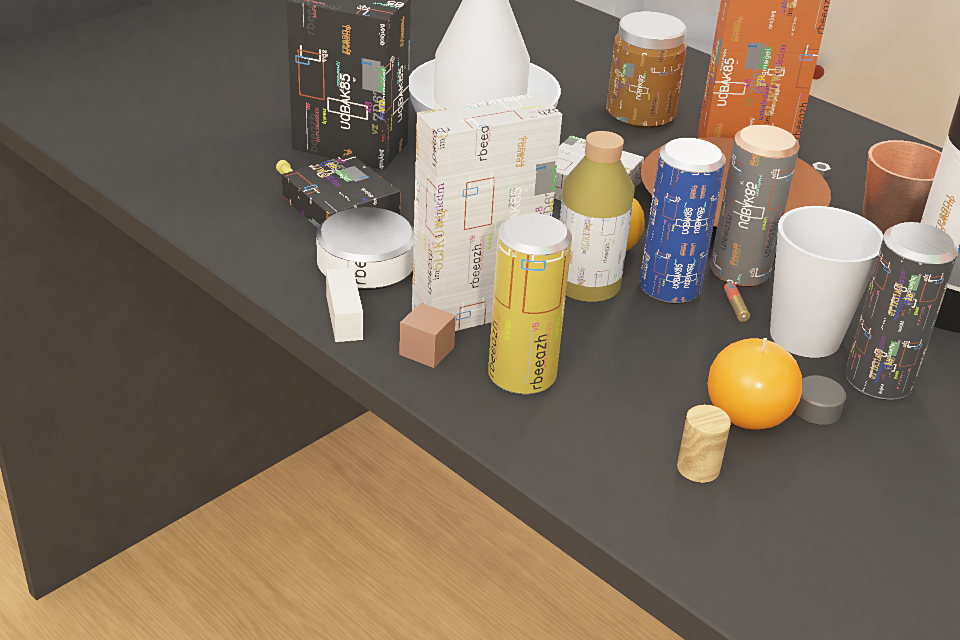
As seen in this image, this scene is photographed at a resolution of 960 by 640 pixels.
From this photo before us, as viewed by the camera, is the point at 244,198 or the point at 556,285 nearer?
the point at 556,285

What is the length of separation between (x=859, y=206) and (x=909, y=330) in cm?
31.5

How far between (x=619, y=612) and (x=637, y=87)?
2.963 ft

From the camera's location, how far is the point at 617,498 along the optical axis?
2.838 feet

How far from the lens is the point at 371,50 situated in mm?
1153

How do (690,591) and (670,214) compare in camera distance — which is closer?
(690,591)

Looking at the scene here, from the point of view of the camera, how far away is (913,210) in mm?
1118

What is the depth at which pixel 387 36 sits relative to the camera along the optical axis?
114.4 cm

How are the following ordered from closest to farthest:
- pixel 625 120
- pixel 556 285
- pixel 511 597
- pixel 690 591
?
pixel 690 591
pixel 556 285
pixel 625 120
pixel 511 597

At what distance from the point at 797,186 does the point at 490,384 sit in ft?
1.417

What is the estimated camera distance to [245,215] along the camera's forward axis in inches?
44.86

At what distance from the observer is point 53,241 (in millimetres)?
1577

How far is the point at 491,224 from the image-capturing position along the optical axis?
966 millimetres

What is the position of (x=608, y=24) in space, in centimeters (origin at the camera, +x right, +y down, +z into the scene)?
(15.9, -36.6, 154.7)

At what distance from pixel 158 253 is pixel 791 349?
1.835 ft

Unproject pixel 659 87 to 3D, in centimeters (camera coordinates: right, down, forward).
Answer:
(18.5, -24.0, 129.1)

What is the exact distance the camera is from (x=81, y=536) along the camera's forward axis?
184.9cm

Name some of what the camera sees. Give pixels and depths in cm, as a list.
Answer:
- can (367, 246): 104.4 cm
- box (337, 189): 113.4 cm
